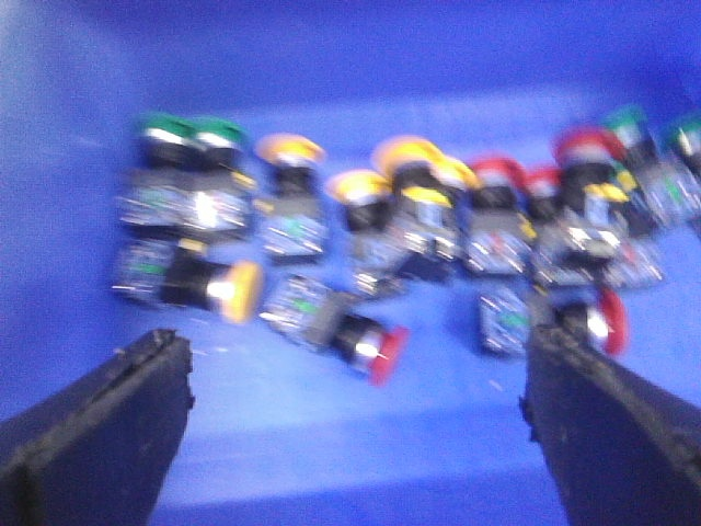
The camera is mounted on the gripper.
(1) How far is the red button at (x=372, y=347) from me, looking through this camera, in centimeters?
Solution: roughly 29.2 cm
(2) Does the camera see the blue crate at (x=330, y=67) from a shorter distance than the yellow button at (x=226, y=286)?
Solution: nope
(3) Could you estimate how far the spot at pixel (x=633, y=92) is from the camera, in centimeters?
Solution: roughly 36.8 cm
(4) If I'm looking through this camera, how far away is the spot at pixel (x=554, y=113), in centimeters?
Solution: roughly 36.4 cm
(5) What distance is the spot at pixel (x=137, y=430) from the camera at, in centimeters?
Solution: roughly 9.2 cm
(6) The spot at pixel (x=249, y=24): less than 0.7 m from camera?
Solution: yep
